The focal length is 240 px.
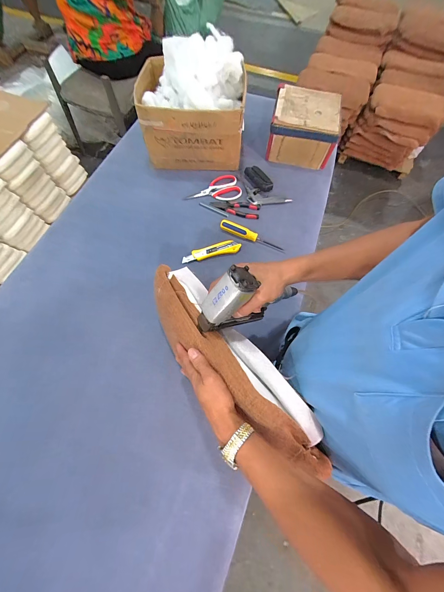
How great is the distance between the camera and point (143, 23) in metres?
1.611

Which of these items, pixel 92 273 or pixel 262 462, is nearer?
pixel 262 462

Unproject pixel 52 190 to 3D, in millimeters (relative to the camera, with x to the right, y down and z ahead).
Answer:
(-1019, -632, 1461)

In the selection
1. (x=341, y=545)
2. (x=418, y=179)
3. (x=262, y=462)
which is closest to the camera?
(x=341, y=545)

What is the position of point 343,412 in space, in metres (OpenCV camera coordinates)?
(0.135, 0.130, 0.271)

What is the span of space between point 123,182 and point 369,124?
150.9cm

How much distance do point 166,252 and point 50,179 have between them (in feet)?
4.093

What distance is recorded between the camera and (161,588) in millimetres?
431

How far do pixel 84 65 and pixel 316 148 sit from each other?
1.907 metres

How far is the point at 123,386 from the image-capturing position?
56.9 cm

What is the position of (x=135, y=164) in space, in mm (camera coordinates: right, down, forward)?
(-294, -444, 824)

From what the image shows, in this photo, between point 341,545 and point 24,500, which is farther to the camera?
point 24,500

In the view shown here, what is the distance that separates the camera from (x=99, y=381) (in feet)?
1.876

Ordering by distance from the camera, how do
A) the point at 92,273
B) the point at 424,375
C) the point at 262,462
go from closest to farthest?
the point at 424,375 < the point at 262,462 < the point at 92,273

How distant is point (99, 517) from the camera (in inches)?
18.28

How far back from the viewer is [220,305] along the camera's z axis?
13.95 inches

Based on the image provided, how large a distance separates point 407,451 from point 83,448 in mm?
588

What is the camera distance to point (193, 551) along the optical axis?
45.1 centimetres

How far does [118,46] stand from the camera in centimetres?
150.2

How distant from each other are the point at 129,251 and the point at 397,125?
1.722 meters

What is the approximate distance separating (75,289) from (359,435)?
69.5 cm

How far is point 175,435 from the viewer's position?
0.530 meters

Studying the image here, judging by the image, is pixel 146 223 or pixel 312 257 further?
pixel 146 223
